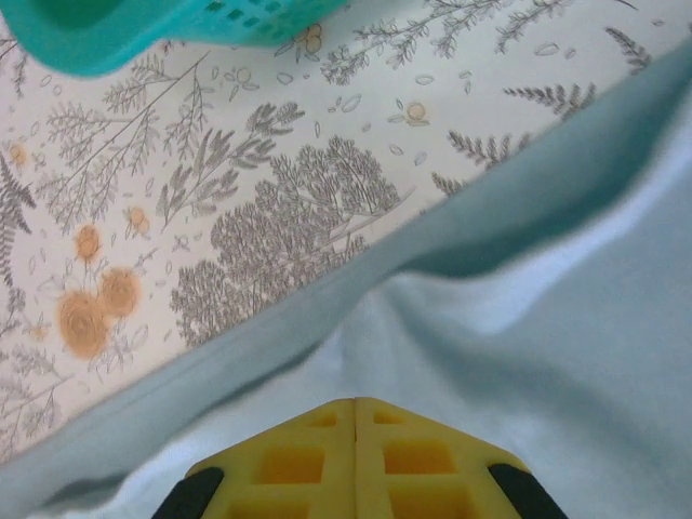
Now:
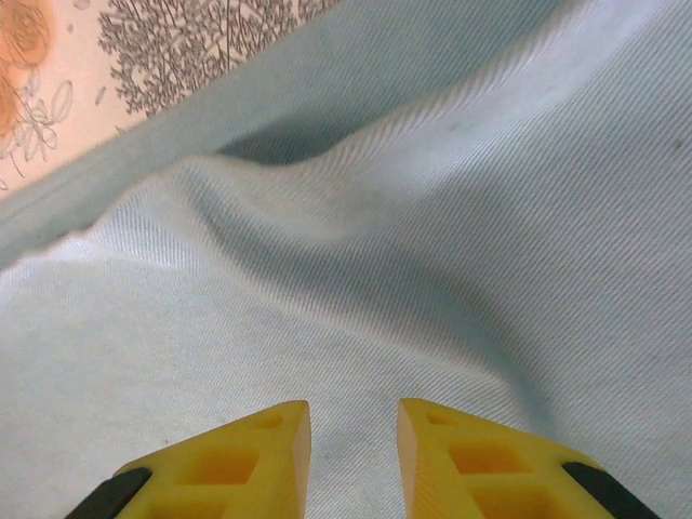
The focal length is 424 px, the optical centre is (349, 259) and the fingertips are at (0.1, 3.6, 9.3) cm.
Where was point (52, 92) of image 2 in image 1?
[133, 331]
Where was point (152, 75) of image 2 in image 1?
[205, 325]
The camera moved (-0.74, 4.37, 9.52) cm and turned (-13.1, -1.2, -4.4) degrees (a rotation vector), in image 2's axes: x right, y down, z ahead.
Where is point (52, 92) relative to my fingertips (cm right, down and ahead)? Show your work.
Match in image 1: (133, 331)
Lens distortion: small
Without the rotation = (133, 331) rotated by (13.1, 1.2, 4.4) degrees = (145, 217)
Parallax in y = 217 - 92 = 125 px
Pixels from centre = 217 - 259 = -42 px
Depth = (focal length * move down - pixels from centre * move ahead) / parallax = (424 * 4.37 - (-42) * 9.52) / 125 = (1852.88 - (-399.84)) / 125 = 2252.72 / 125 = 18.0 cm
Right of the camera ≈ -12.8 cm
Down from the camera ≈ -7.2 cm
Offset = (right, down, depth) - fingertips = (-12.8, -7.2, 18.0) - (0.1, 3.6, 9.3) = (-12.9, -10.8, 8.7) cm
If I closed now, would that point be between the fingertips? no
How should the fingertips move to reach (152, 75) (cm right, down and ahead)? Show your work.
Match in image 1: (205, 325)
Lens distortion: small
Without the rotation = (205, 325) rotated by (13.1, 1.2, 4.4) degrees = (215, 217)
Parallax in y = 217 - 75 = 142 px
Pixels from centre = 217 - 259 = -42 px
Depth = (focal length * move down - pixels from centre * move ahead) / parallax = (424 * 4.37 - (-42) * 9.52) / 142 = (1852.88 - (-399.84)) / 142 = 2252.72 / 142 = 15.9 cm
Right of the camera ≈ -7.4 cm
Down from the camera ≈ -7.0 cm
Offset = (right, down, depth) - fingertips = (-7.4, -7.0, 15.9) - (0.1, 3.6, 9.3) = (-7.5, -10.6, 6.6) cm
If I closed now, would that point be between the fingertips? no
